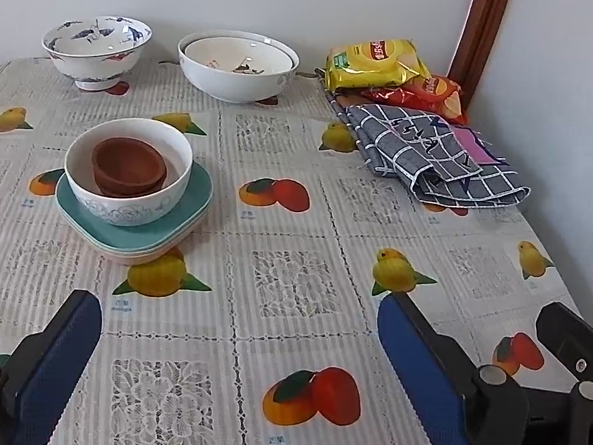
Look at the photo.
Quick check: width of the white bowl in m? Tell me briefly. 0.118 m, roughly.
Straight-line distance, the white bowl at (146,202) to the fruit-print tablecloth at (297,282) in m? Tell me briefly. I'd say 0.158 m.
